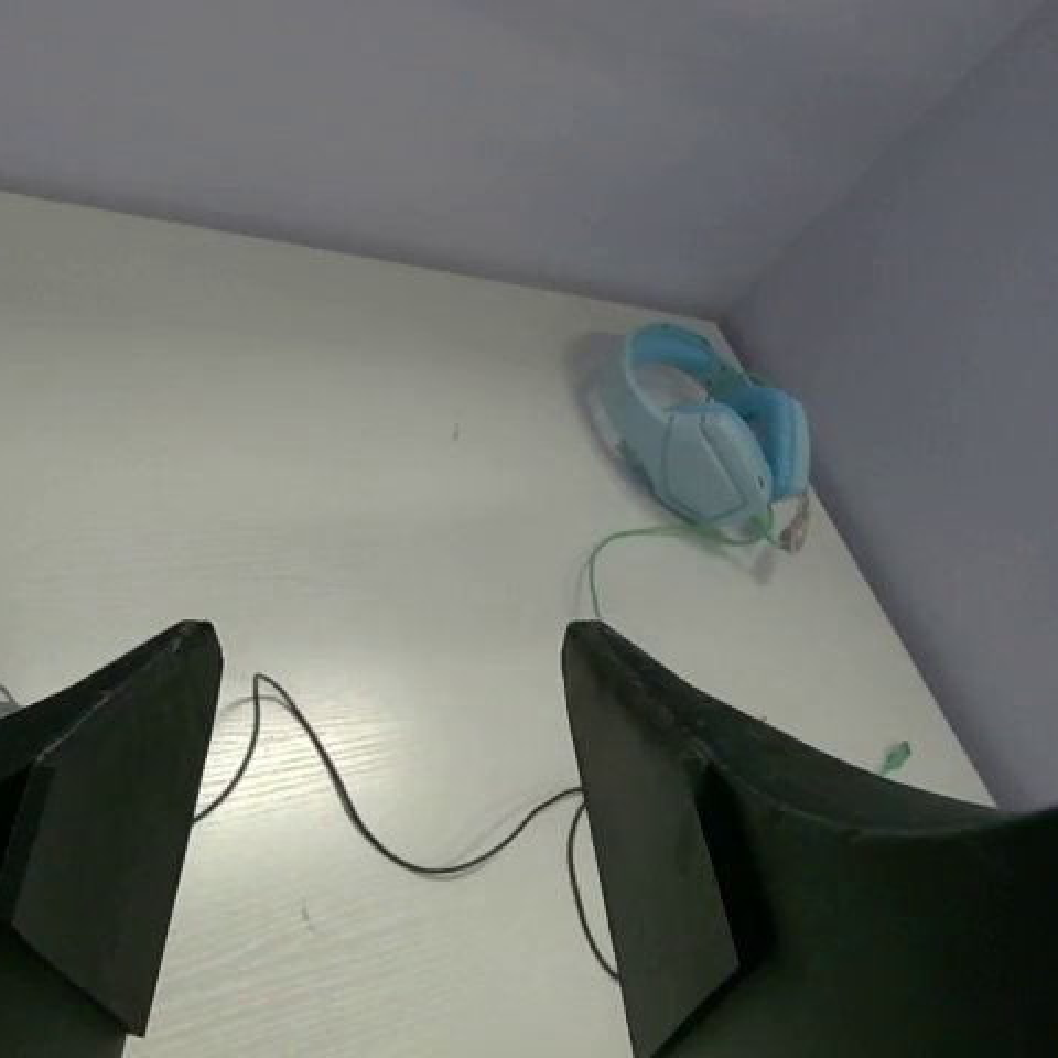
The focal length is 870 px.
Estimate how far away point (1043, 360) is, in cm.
74.1
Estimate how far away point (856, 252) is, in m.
0.876
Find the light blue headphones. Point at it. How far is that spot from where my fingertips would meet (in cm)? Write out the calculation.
Where the fingertips would meet: pixel (386, 635), depth ≈ 14.9 cm
Light blue headphones: pixel (719, 457), depth ≈ 70.8 cm
Forward = object depth - fingertip depth = 70.8 - 14.9 = 55.9 cm
Right of the fingertips ≈ 25.2 cm
Down from the fingertips ≈ -8.5 cm
Straight-line distance = √(forward² + right² + down²) = √(55.9² + 25.2² + (-8.5)²) = 61.9 cm
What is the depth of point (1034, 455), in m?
0.750
